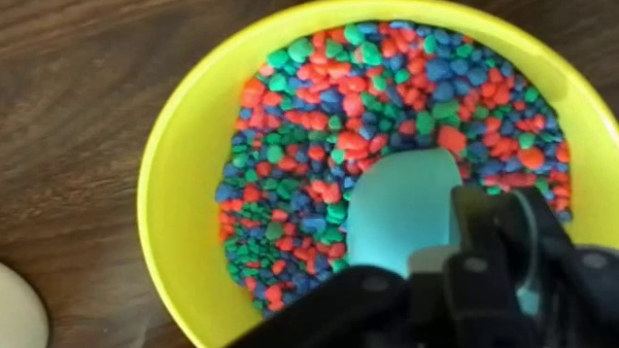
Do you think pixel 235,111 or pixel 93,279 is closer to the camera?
pixel 235,111
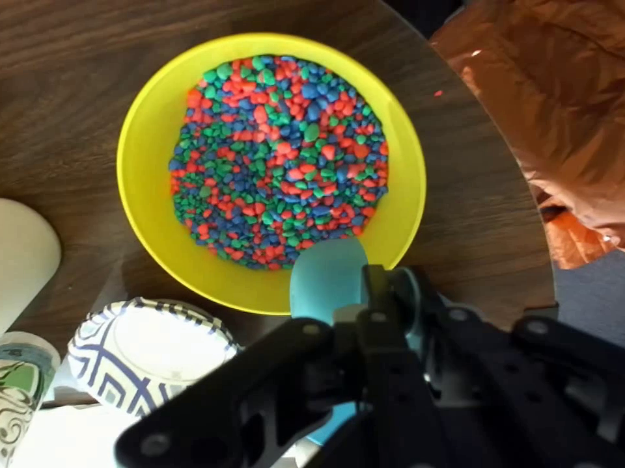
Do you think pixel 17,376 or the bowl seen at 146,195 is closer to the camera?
bowl seen at 146,195
